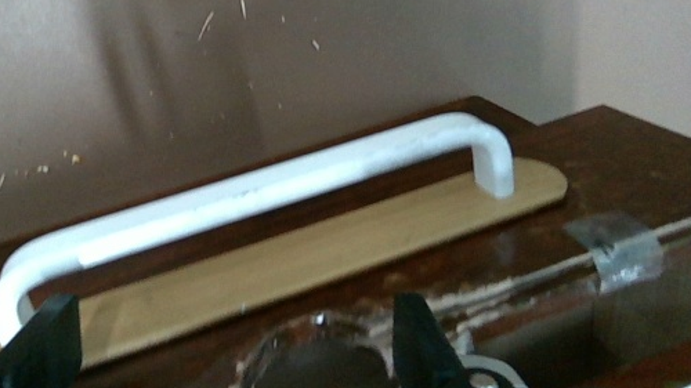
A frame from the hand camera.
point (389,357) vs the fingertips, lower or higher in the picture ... lower
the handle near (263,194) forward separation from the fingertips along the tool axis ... 1.2 centimetres
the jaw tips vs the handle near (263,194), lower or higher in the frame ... lower
